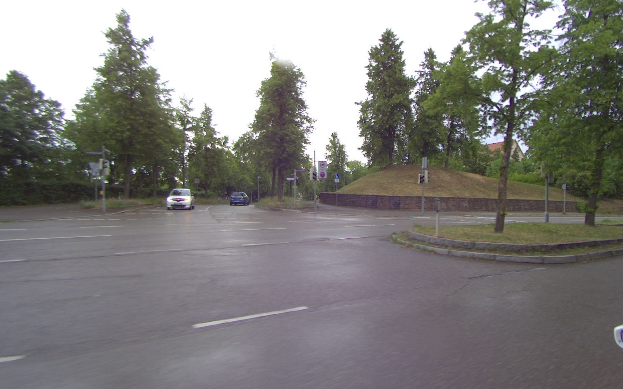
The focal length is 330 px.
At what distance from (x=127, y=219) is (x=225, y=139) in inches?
1604

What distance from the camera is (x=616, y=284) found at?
5.74m

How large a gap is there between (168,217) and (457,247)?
13130mm

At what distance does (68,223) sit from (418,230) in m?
12.7

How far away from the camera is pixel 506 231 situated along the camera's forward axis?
1060 cm

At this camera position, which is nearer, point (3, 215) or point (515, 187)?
point (3, 215)

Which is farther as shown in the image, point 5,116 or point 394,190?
point 394,190

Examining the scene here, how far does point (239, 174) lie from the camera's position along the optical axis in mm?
55432

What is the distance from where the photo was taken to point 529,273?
6418mm

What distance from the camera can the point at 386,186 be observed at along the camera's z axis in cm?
3074

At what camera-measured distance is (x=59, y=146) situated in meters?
25.6

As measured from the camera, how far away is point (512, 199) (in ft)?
109

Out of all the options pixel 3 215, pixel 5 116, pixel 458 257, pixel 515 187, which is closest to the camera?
pixel 458 257

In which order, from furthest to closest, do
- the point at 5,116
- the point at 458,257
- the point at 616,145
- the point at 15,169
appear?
the point at 15,169
the point at 5,116
the point at 616,145
the point at 458,257

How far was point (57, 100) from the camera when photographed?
2628 cm

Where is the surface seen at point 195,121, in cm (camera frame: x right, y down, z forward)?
(-1390, -846, 3971)

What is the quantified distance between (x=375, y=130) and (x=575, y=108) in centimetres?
2526

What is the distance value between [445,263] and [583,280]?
230cm

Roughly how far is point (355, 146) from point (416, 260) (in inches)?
1318

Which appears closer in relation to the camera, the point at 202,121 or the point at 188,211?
the point at 188,211

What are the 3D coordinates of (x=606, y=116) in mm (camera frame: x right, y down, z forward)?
(13021, -3308, 14721)

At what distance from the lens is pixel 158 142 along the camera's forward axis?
2419 centimetres

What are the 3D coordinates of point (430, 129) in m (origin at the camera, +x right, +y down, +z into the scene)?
(12.68, -6.61, 35.33)
